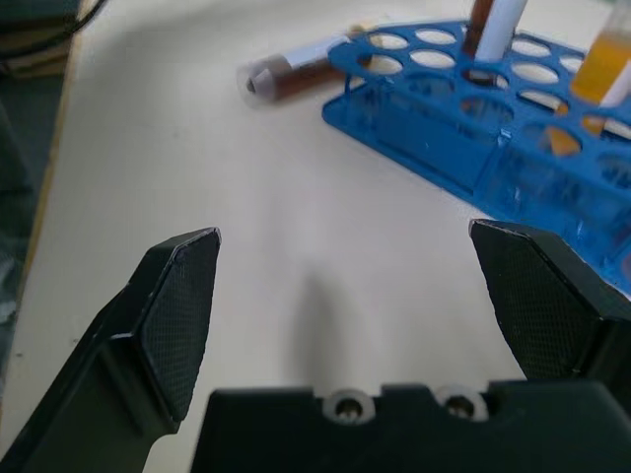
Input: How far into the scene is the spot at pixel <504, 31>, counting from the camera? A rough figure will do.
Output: About 0.23 m.
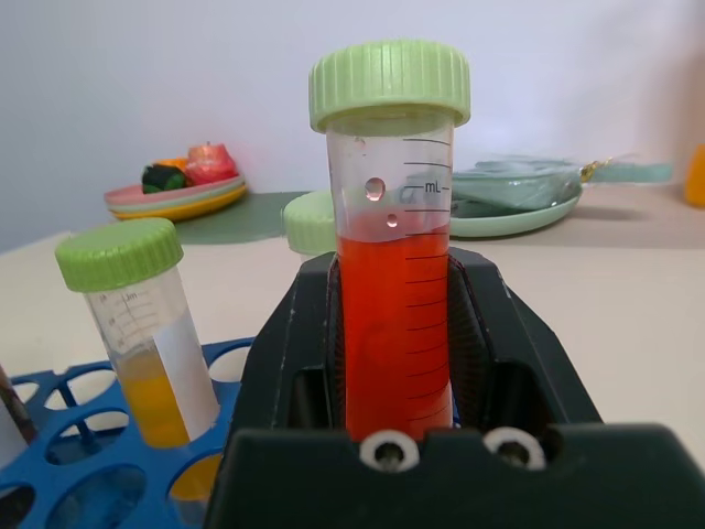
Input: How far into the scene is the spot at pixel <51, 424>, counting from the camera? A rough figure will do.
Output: About 0.15 m.
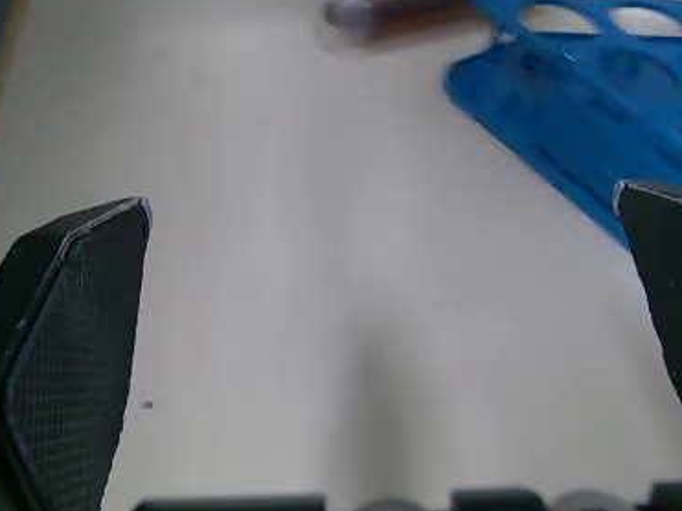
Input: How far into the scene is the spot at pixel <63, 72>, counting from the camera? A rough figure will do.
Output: About 0.27 m.
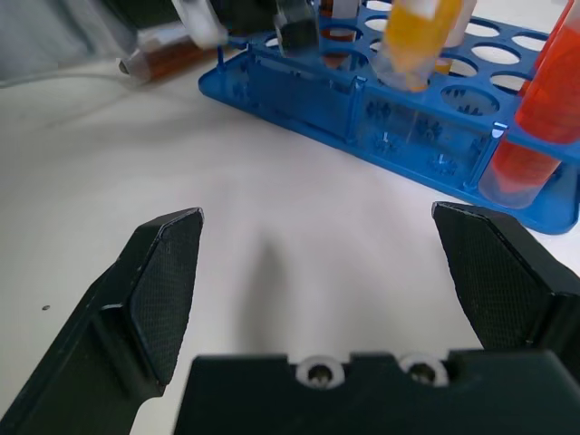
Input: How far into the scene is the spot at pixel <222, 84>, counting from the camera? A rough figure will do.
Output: About 0.25 m.
